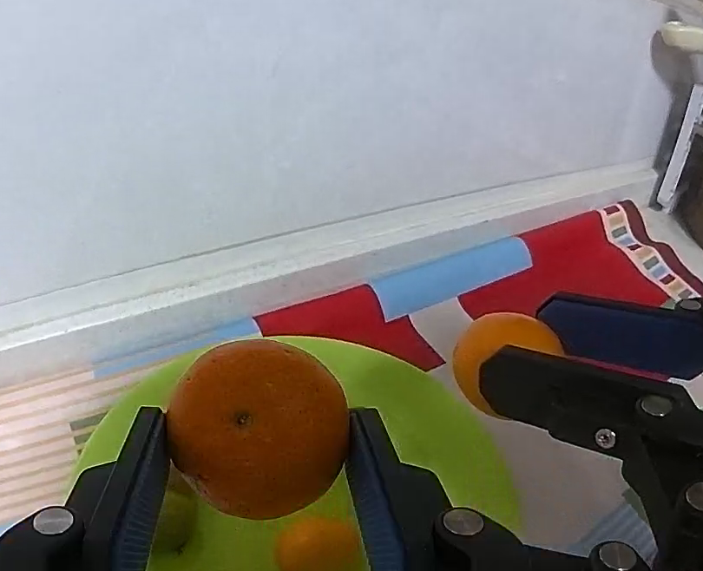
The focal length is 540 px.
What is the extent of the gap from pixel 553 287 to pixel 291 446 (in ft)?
1.18

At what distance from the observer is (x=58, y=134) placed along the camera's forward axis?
0.701 ft

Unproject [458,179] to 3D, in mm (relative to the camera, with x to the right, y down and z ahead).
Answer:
(81, -78, 387)

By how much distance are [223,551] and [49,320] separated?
159mm

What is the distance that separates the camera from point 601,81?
418mm

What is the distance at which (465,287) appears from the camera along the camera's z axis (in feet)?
1.29

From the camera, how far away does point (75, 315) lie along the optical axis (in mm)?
270

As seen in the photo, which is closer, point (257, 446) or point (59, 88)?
point (257, 446)

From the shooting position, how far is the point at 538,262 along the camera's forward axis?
0.43m

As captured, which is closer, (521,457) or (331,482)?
(331,482)

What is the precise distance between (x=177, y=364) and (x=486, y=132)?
0.877 ft

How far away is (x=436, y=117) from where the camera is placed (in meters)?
0.34

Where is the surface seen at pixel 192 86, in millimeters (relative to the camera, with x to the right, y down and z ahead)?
(-75, -98, 238)

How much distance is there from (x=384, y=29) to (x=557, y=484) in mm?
272

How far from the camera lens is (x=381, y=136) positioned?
323mm

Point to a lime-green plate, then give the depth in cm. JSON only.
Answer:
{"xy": [455, 462], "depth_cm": 26.3}

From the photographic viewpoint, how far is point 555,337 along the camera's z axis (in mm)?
141

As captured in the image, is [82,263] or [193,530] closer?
[193,530]
